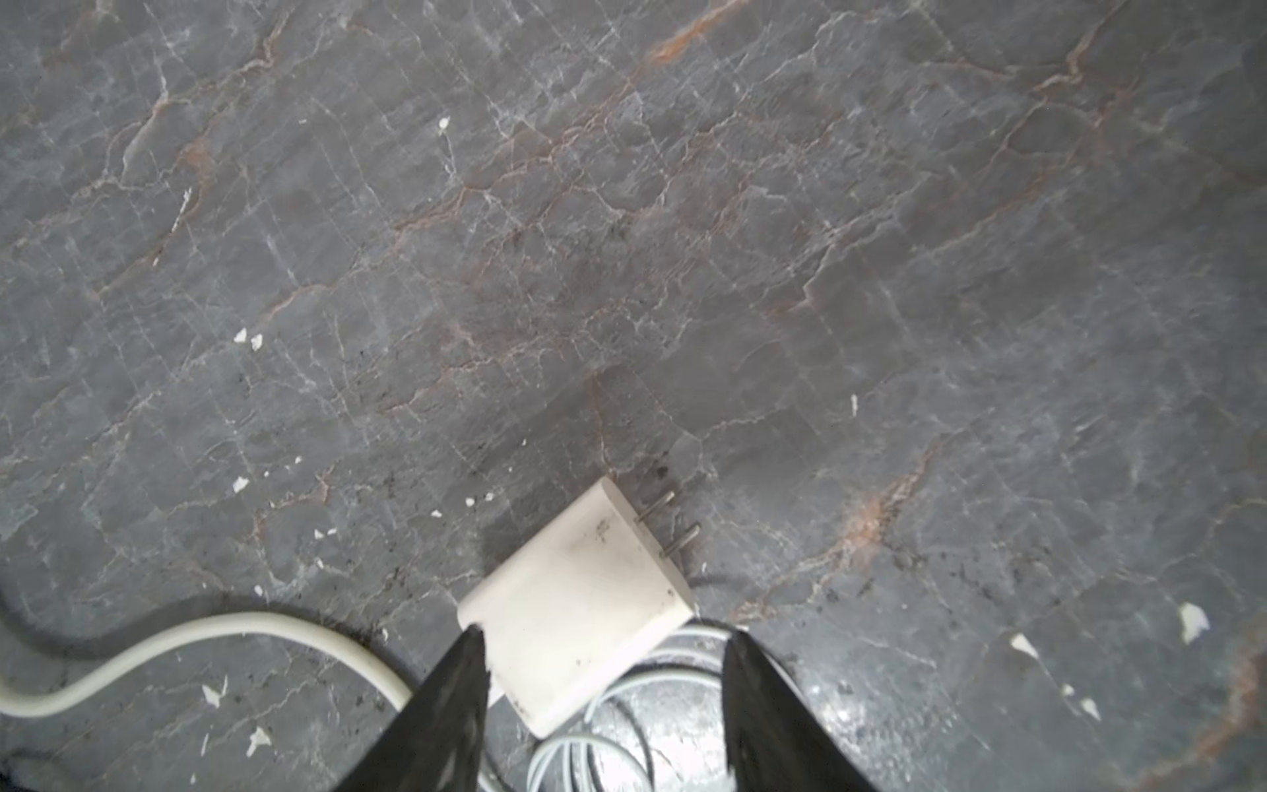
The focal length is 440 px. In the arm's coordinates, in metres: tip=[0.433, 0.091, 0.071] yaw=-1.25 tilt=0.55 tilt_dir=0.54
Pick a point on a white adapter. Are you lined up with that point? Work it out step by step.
White adapter: at (587, 598)
Where the gripper would land: (617, 588)
Gap right in the picture ≈ -0.008 m
Gap up in the picture ≈ -0.003 m
Picture right, in the arm's axes = (cos(yaw), sin(yaw)) = (cos(-1.25), sin(-1.25)) = (0.315, -0.949)
Picture up, in the arm's axes = (-sin(yaw), cos(yaw)) = (0.949, 0.315)
Move = gap right · picture right + gap up · picture up = -0.008 · (0.315, -0.949) + (-0.003) · (0.949, 0.315) = (-0.005, 0.007) m
Goal = tip + move = (0.433, 0.091) + (-0.005, 0.007) = (0.428, 0.098) m
Distance to move = √((-0.005)² + 0.007²) = 0.009 m
Lined up (within 0.02 m)? 0.009 < 0.02, so yes
